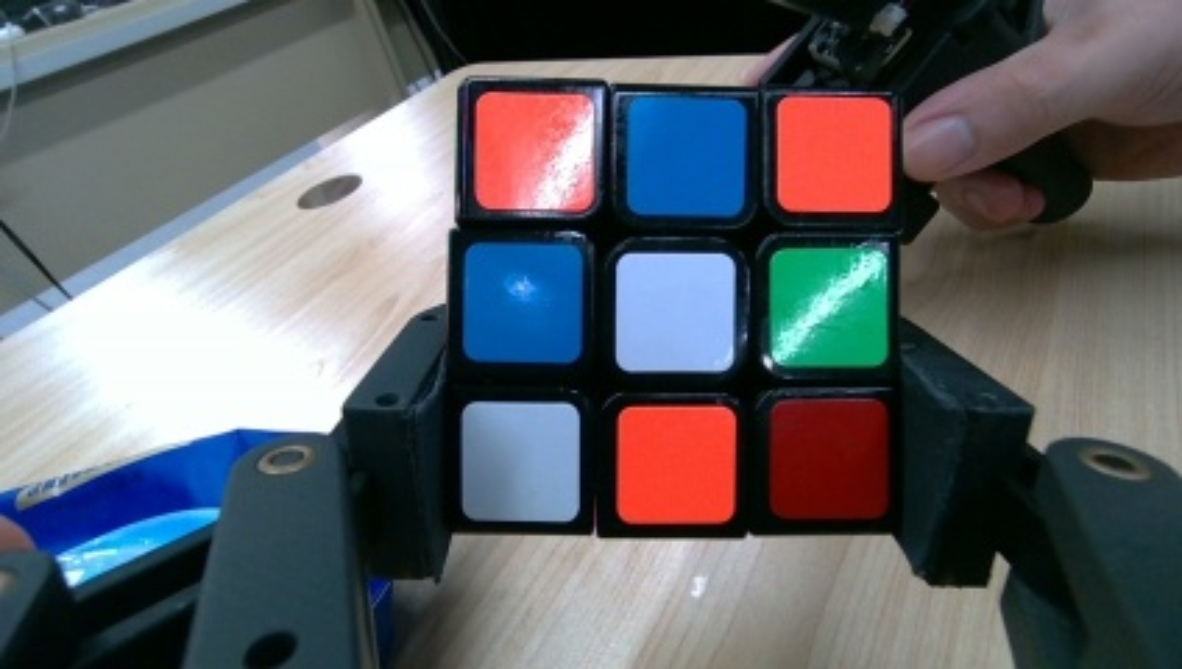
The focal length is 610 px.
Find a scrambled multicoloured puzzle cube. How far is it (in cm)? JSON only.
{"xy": [676, 268], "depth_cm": 7.9}
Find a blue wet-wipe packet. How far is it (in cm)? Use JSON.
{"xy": [101, 514], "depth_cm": 18.2}
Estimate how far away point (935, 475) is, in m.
0.07
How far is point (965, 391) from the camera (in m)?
0.07
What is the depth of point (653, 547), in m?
0.17
